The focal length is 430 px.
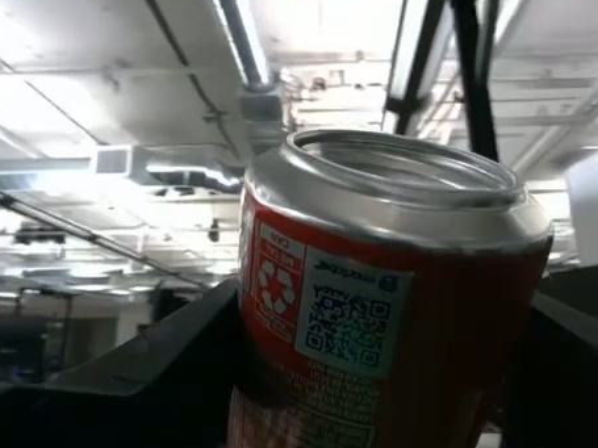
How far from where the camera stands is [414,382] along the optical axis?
7.4cm

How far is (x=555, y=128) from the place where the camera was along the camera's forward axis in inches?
128.79

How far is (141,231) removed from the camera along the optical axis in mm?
5098

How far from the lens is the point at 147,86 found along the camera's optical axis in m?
3.11

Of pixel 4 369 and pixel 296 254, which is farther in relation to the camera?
pixel 4 369

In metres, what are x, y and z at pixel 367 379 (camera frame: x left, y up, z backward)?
(-0.012, -0.027, -0.075)

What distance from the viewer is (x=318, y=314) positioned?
74 mm

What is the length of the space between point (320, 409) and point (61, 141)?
171.24 inches

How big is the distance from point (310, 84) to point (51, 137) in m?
2.36

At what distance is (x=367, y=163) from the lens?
0.10 metres

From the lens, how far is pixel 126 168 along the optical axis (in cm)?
378.0

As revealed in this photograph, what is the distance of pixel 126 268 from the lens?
200.95 inches

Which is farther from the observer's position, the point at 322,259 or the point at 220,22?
the point at 220,22

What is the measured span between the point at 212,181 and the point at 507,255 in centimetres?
413.9

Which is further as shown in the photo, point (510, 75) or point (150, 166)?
point (150, 166)

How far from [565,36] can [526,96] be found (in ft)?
1.98

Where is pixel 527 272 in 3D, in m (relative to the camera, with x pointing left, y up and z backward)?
(-0.040, -0.009, -0.071)
